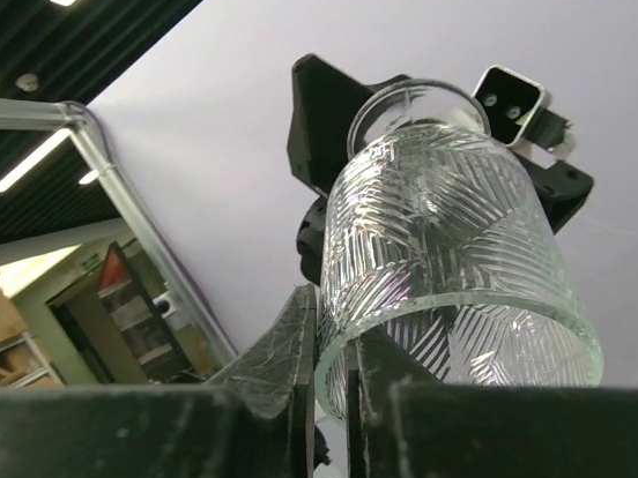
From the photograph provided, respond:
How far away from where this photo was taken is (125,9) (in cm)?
229.9

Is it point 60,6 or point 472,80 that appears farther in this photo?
point 60,6

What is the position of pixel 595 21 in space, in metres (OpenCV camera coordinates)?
(0.349, -0.275, 0.612)

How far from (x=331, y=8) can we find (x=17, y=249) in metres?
4.367

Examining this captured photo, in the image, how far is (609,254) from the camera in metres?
0.665

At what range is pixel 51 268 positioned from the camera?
14.748 feet

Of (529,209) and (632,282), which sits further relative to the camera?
(632,282)

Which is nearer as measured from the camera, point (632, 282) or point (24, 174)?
point (632, 282)

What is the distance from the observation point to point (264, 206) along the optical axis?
0.781m

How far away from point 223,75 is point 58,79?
2136 millimetres

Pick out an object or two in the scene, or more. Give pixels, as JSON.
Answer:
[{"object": "glass", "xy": [451, 256]}]

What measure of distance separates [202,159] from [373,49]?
309 mm

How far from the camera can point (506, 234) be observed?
126 mm

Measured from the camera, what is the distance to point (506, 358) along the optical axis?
148 millimetres

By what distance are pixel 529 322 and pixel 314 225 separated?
252 mm

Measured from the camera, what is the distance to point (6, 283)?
422.6 cm

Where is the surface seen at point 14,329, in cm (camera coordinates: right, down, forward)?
(-244.3, 73.1, 409.7)

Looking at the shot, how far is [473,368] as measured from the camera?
0.154 meters
